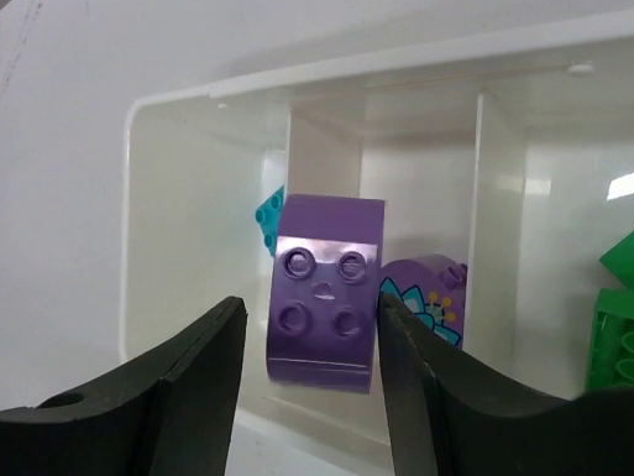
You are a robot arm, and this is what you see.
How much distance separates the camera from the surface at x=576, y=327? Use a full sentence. From the lens, the surface at x=576, y=327 is about 8.1in away.
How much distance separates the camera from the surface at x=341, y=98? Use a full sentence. From the lens, the surface at x=341, y=98 is about 7.5in away.
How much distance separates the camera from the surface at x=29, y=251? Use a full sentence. From the lens, the surface at x=29, y=251 is about 20.7in away.
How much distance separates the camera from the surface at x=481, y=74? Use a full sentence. From the lens, the surface at x=481, y=74 is about 6.0in away.
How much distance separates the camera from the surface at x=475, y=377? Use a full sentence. From the lens, the surface at x=475, y=377 is about 3.2in away.
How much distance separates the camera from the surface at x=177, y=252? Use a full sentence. From the lens, the surface at x=177, y=252 is about 10.7in away.
